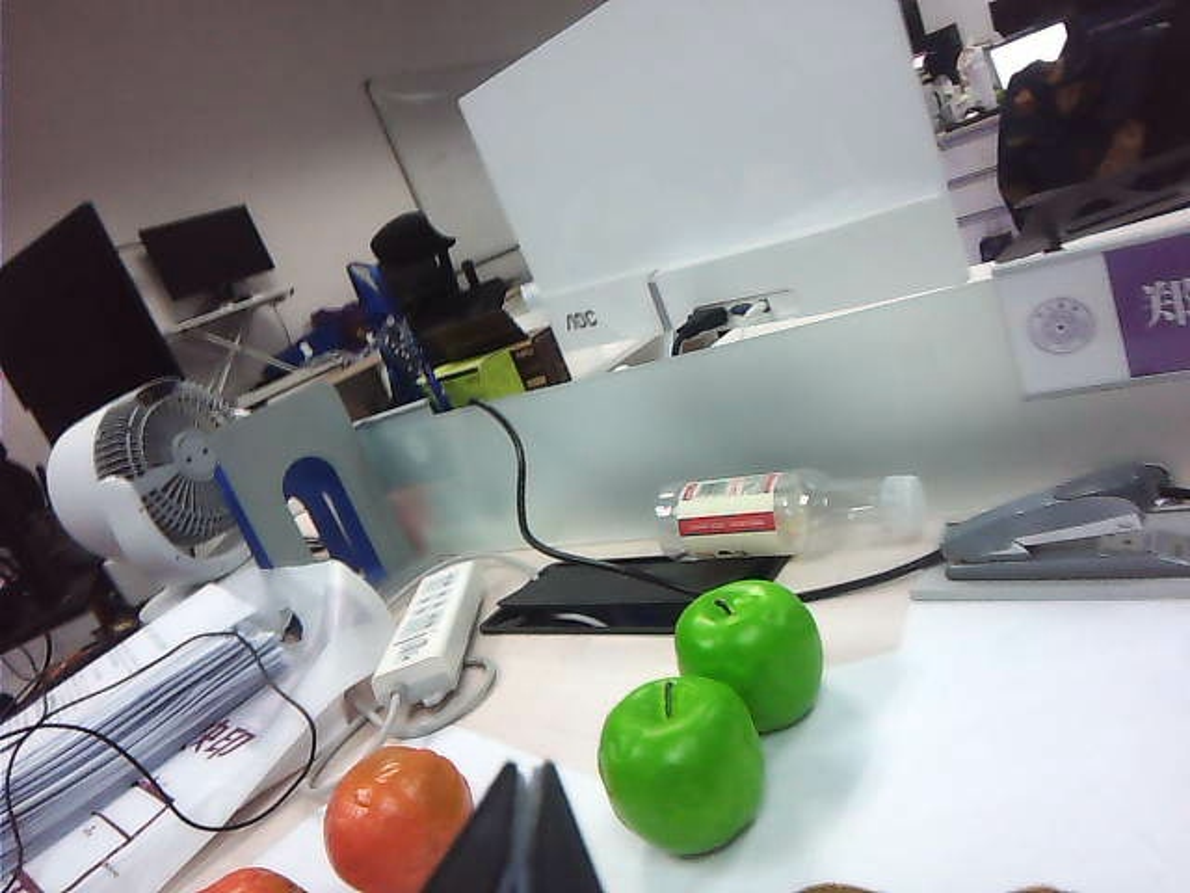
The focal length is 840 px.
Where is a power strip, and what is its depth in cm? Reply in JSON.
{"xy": [419, 668], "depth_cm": 63.3}
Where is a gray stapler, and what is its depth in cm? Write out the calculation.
Position in the image: (1112, 521)
Edge pixels: (1064, 484), (1066, 577)
Span in the image = √((1066 - 1064)² + (577 - 484)²) = 93 px
Actual span ≈ 5.4 cm
Distance = focal length · actual span / span in the image = 840 · 5.4 / 93 = 48.8 cm
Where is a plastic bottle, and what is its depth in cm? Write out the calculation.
Position in the image: (778, 512)
Edge pixels: (657, 517), (922, 508)
Span in the image = √((922 - 657)² + (517 - 508)²) = 265 px
Actual span ≈ 20.3 cm
Distance = focal length · actual span / span in the image = 840 · 20.3 / 265 = 64.3 cm
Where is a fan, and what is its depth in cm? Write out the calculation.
Position in the image: (134, 488)
Edge pixels: (133, 392), (156, 586)
Span in the image = √((156 - 133)² + (586 - 392)²) = 195 px
Actual span ≈ 23.1 cm
Distance = focal length · actual span / span in the image = 840 · 23.1 / 195 = 99.5 cm
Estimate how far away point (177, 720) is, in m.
0.685
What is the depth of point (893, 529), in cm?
60.1
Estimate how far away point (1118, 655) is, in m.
0.424
